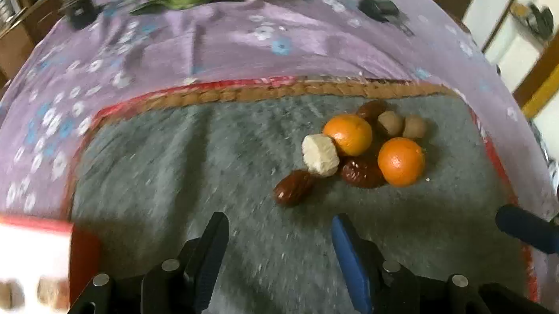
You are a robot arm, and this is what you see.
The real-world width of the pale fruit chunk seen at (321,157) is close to 2.2 centimetres.
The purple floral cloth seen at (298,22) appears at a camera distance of 24.4 centimetres.
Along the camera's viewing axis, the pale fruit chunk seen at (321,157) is 14.8 centimetres out.
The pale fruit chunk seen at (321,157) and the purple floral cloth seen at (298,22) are 18.1 centimetres apart.
